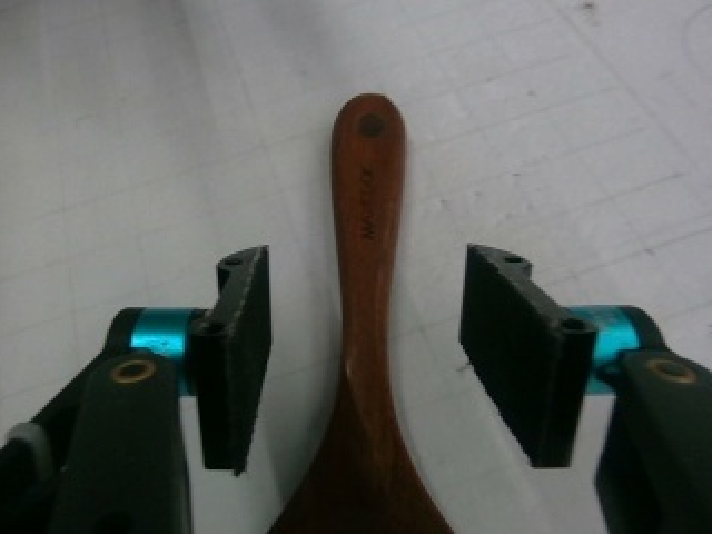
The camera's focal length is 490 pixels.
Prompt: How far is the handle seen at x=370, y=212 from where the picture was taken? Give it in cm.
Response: ~14.7 cm

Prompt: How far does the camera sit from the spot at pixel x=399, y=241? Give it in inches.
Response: ~5.9 in

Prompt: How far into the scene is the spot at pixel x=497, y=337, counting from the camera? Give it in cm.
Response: ~8.4 cm

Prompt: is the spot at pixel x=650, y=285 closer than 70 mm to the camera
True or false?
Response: False

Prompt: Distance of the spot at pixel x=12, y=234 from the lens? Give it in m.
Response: ~0.153 m

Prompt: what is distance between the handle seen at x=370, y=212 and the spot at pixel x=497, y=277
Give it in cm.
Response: ~6.9 cm

